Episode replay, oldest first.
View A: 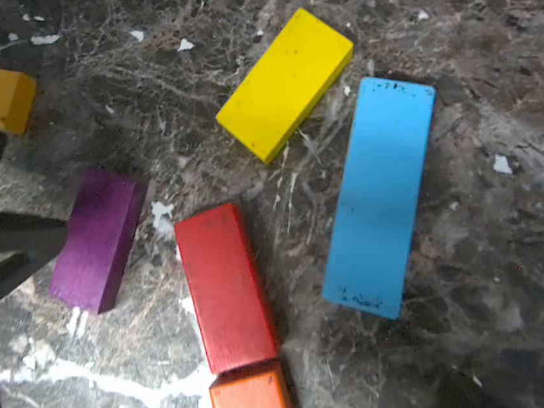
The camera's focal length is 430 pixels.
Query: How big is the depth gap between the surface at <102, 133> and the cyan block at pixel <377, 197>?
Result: The surface at <102, 133> sits 0.033 m further back.
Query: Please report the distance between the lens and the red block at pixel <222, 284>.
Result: It's about 0.187 m away.
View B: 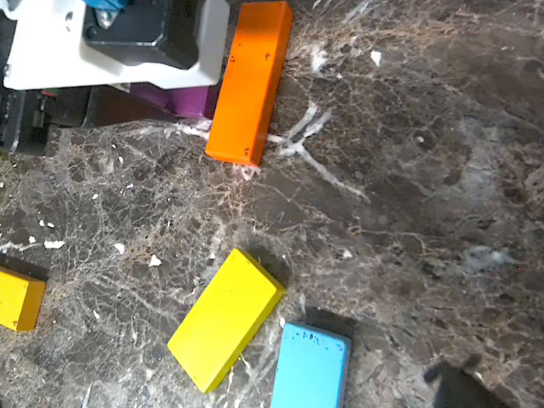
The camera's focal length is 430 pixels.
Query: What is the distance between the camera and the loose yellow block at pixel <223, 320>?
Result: I'd estimate 0.222 m.
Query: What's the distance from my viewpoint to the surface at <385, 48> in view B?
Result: That's 0.230 m.
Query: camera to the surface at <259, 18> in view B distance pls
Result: Looks like 0.242 m.
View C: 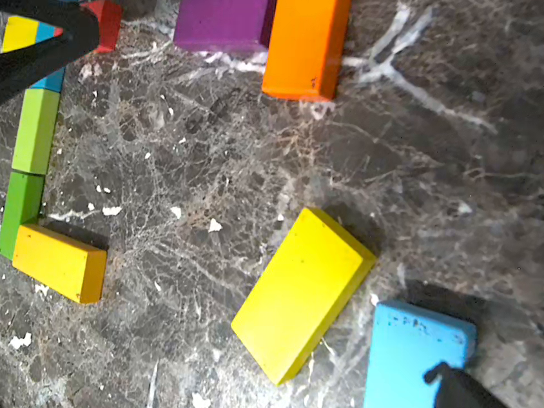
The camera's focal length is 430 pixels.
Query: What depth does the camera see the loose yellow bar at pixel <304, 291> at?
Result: Roughly 0.178 m.
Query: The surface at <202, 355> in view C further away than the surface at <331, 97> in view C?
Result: yes
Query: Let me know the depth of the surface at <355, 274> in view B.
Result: I'd estimate 0.219 m.
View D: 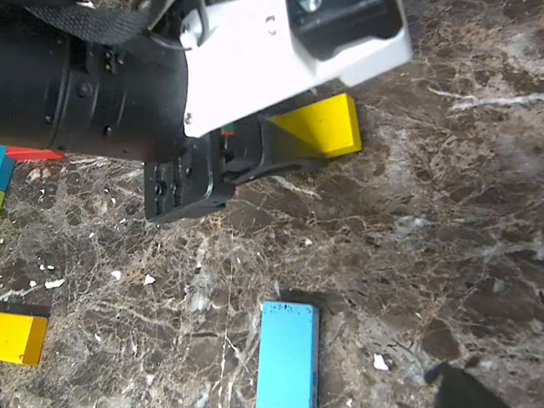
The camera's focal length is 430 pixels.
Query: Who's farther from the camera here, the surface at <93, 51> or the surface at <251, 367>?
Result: My answer is the surface at <251, 367>.
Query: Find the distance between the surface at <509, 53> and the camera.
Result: It's 0.264 m away.
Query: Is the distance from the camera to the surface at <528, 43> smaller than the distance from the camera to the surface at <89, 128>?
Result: no
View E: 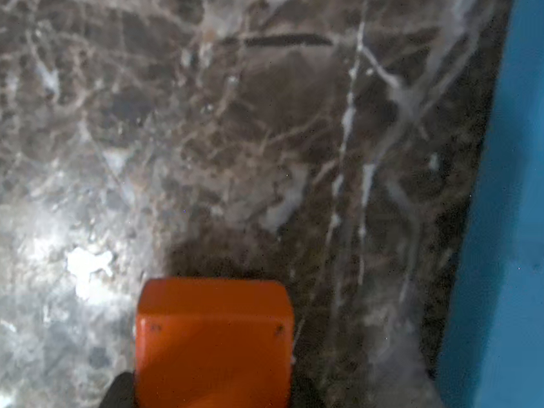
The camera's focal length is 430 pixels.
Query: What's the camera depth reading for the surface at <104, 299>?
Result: Roughly 0.100 m from the viewpoint.
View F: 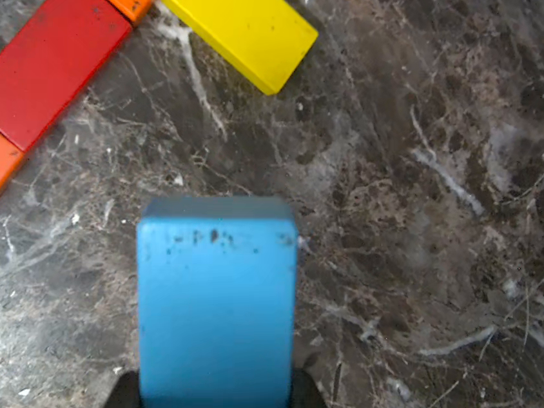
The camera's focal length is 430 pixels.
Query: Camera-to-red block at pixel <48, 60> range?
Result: 0.145 m.
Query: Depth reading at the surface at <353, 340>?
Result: Estimated at 0.219 m.
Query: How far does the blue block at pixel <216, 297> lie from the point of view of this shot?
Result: 0.081 m, roughly.
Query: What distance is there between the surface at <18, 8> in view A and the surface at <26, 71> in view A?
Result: I'd say 0.039 m.
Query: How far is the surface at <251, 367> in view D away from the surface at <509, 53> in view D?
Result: 0.222 m or so.
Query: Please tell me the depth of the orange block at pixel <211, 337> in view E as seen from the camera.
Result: It's about 0.083 m away.
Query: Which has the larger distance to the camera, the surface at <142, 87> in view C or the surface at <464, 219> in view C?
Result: The surface at <142, 87> in view C, it's more distant.
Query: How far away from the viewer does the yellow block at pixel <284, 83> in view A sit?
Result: Estimated at 0.189 m.
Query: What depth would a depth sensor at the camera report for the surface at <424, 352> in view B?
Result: 0.205 m or so.
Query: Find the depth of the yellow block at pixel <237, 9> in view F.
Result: Estimated at 0.163 m.
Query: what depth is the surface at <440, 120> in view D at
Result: 0.264 m or so.
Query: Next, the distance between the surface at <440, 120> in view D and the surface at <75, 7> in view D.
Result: About 0.208 m.
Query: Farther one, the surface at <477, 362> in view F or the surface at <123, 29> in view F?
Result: The surface at <477, 362> in view F, it's more distant.
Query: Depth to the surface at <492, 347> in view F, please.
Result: Approximately 0.244 m.
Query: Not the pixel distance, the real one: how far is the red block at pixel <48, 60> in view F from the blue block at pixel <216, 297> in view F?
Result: About 0.116 m apart.
